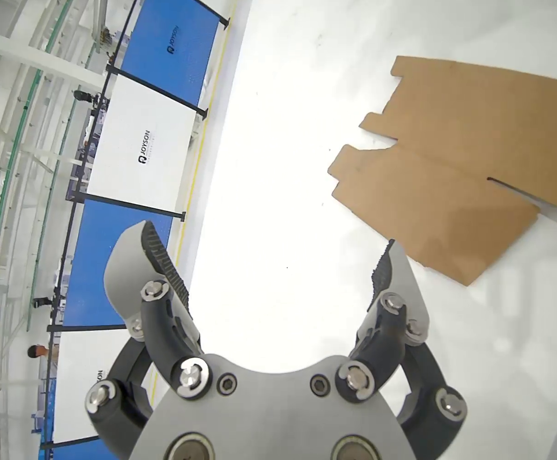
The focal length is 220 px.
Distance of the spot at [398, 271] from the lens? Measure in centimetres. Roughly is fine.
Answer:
Approximately 10 centimetres.
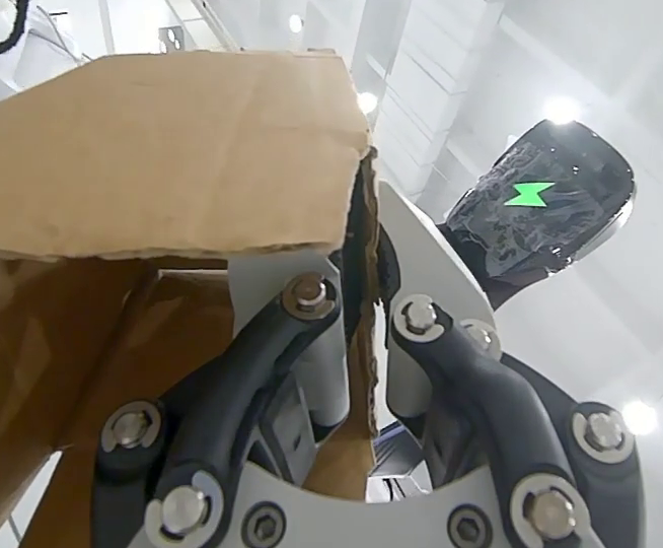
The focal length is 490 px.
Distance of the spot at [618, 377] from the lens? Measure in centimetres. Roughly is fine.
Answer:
Approximately 482 centimetres.
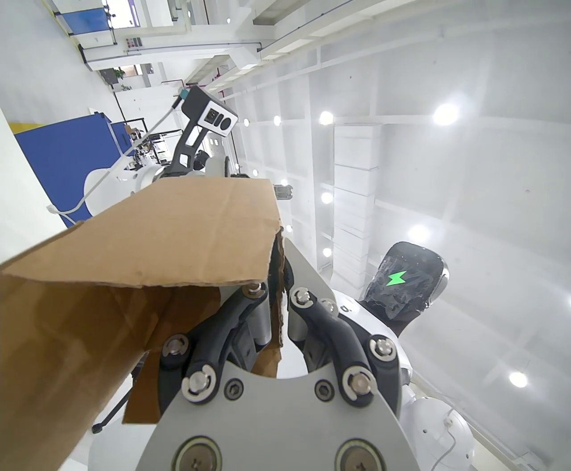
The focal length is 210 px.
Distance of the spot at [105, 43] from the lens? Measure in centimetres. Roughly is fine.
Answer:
Approximately 449 centimetres.
